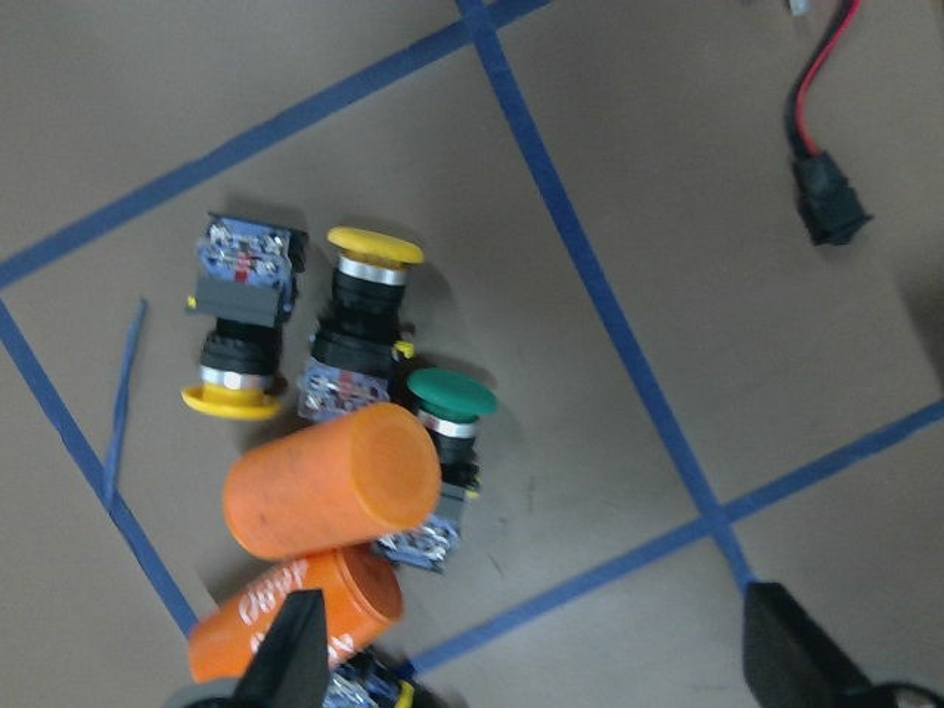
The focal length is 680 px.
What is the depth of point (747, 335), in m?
0.305
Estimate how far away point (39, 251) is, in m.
0.294
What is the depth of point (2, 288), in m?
0.296
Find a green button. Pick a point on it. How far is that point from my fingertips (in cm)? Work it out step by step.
Where the fingertips would meet: pixel (529, 601), depth ≈ 16.0 cm
Green button: pixel (453, 397), depth ≈ 27.3 cm
Ahead = object depth - fingertip depth = 27.3 - 16.0 = 11.3 cm
Right of the fingertips ≈ -2.1 cm
Down from the fingertips ≈ -4.1 cm
Distance = √(ahead² + right² + down²) = √(11.3² + (-2.1)² + (-4.1)²) = 12.2 cm
